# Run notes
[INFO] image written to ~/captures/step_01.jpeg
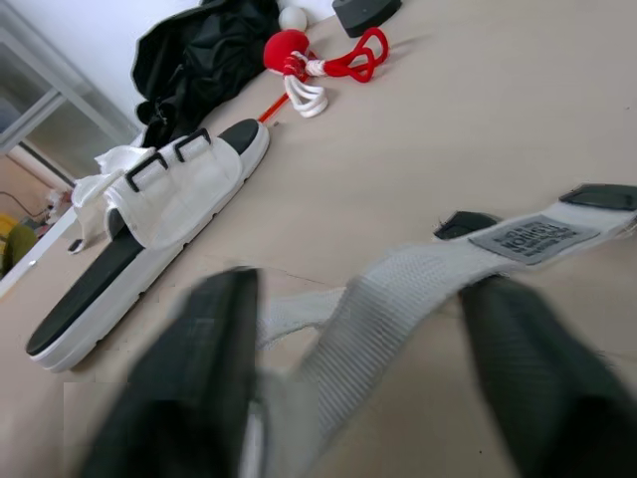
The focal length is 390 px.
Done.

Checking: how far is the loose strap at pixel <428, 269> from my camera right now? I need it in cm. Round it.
9 centimetres

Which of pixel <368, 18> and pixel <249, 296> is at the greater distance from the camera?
Pixel <368, 18>

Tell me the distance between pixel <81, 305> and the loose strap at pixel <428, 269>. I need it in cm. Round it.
28 centimetres

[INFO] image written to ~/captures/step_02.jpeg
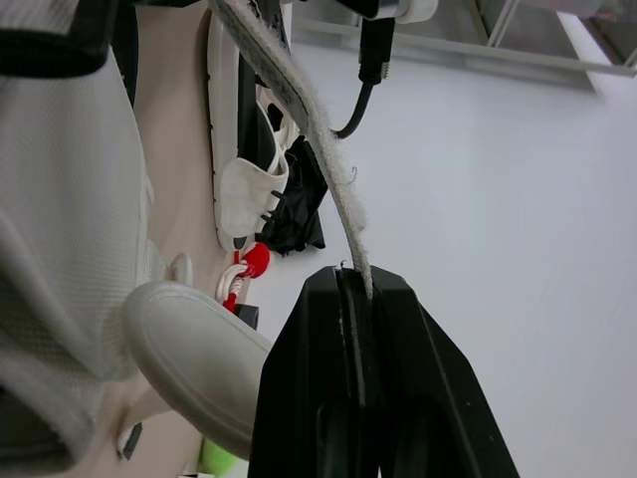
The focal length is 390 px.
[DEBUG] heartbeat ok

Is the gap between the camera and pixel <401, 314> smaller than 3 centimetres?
No

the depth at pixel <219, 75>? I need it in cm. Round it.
27 centimetres

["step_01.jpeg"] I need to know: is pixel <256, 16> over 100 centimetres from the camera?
No

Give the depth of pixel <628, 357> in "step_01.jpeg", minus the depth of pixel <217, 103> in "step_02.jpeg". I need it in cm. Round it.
-18 centimetres

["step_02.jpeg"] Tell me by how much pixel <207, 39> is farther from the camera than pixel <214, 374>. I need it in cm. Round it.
18 centimetres

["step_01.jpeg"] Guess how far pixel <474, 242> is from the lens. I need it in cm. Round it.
12 centimetres

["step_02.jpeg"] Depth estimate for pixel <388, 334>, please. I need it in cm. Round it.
6 centimetres

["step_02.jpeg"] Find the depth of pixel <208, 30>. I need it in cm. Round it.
26 centimetres

